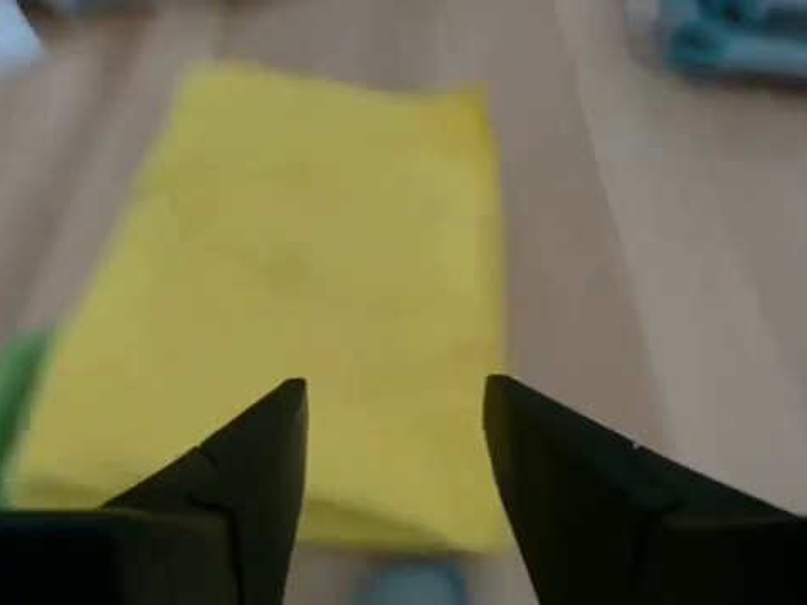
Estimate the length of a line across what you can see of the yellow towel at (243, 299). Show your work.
Physical size ≈ 14.4 cm
Endpoints: (95, 282), (502, 330)
Size in pixels = √((502 − 95)² + (330 − 282)²) = 410 px
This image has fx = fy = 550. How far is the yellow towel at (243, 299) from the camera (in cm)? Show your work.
Distance from the camera = focal length × physical size ÷ size in pixels = 550 × 14.4 ÷ 410 = 19.3 cm
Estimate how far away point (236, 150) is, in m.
0.23
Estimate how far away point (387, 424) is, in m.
0.17
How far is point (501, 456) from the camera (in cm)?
9.6
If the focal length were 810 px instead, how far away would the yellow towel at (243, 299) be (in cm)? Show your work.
Distance from the camera = focal length × physical size ÷ size in pixels = 810 × 14.4 ÷ 410 = 28.4 cm
